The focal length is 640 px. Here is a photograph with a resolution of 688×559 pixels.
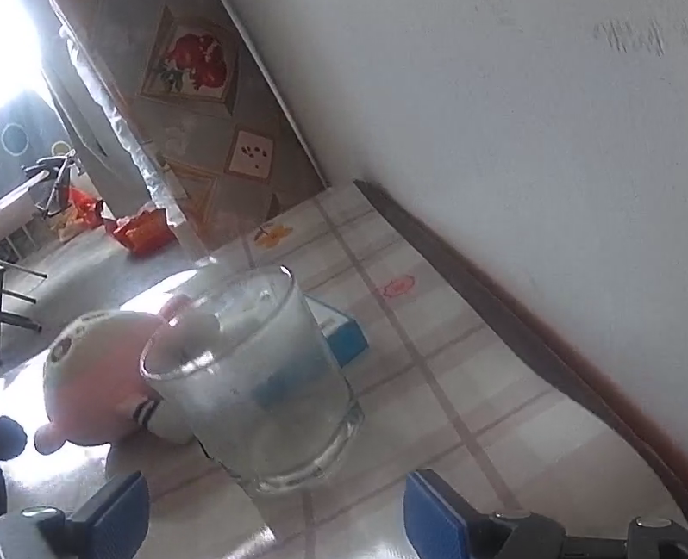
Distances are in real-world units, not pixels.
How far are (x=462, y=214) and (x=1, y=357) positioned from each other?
231.0 centimetres

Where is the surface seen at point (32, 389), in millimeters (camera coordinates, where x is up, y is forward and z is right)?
(-95, 517, -274)

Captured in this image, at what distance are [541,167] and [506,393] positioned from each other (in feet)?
0.30

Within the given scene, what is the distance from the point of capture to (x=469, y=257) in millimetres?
385

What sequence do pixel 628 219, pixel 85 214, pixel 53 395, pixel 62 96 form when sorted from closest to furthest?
1. pixel 628 219
2. pixel 53 395
3. pixel 62 96
4. pixel 85 214

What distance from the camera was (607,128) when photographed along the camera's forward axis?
16.5 centimetres

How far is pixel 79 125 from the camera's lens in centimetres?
249.0

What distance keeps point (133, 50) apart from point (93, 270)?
206.6 cm

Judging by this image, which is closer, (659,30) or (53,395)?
(659,30)

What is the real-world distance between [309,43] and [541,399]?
1.200ft

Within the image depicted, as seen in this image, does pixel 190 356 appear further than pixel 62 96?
No

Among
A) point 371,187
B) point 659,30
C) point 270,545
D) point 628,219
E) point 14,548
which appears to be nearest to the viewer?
point 14,548

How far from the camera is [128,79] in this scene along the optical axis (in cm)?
76.6

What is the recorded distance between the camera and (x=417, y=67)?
293 millimetres

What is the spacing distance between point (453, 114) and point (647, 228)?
0.13m

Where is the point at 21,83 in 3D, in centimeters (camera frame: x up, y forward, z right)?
(122.5, 343.2, -191.2)

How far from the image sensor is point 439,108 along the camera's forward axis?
0.29 m

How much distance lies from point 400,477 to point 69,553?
161 millimetres

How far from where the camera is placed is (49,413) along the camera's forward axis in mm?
350

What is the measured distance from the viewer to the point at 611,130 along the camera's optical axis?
164mm

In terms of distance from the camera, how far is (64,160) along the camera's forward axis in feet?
10.69

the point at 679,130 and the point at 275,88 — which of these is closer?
the point at 679,130

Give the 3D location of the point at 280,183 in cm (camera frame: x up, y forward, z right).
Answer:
(12.9, 86.1, -8.4)
